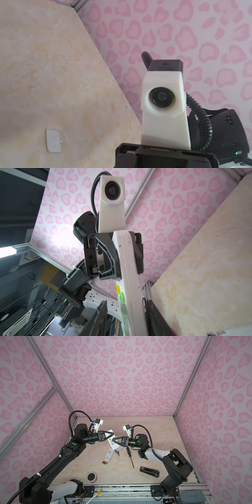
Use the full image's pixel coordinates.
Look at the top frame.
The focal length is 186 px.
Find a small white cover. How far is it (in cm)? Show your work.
Pixel: (53, 140)
Endpoints: (53, 129), (53, 152)
Size in the image = 152 − 129 = 23 px
Actual size ≈ 4.9 cm
Depth = focal length × actual size / size in the image = 186 × 4.9 / 23 = 39.6 cm
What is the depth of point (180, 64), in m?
0.162
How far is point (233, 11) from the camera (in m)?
0.636
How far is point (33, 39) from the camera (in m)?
0.513
